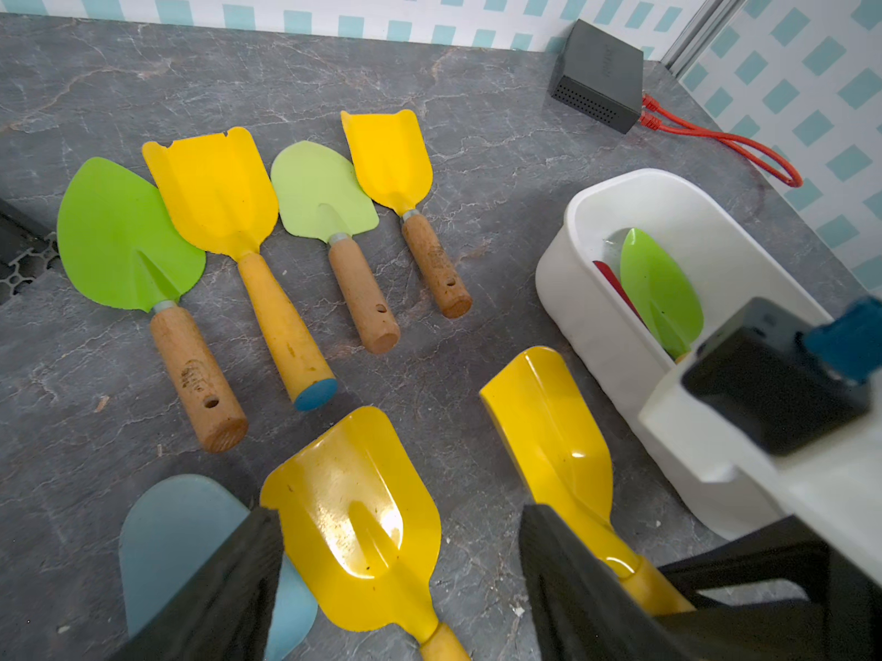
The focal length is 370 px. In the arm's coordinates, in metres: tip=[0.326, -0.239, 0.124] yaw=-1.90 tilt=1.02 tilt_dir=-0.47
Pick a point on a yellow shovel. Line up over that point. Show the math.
Yellow shovel: pixel (348, 494)
Spot straight below the gripper: (348, 540)
Error right in the picture ≈ -0.001 m
Error up in the picture ≈ 0.020 m
Picture right, in the arm's axes = (cos(yaw), sin(yaw)) = (cos(-1.90), sin(-1.90)) = (-0.323, -0.946)
Picture up, in the arm's axes = (-sin(yaw), cos(yaw)) = (0.946, -0.323)
Move = error right × picture right + error up × picture up = -0.001 × (-0.323, -0.946) + 0.020 × (0.946, -0.323) = (0.019, -0.006) m
Goal = tip + move = (0.326, -0.239) + (0.019, -0.006) = (0.345, -0.245) m
Distance to move = √(0.019² + (-0.006)²) = 0.01992 m
Lined up already (within 0.02 m)? 0.01992 < 0.02, so yes
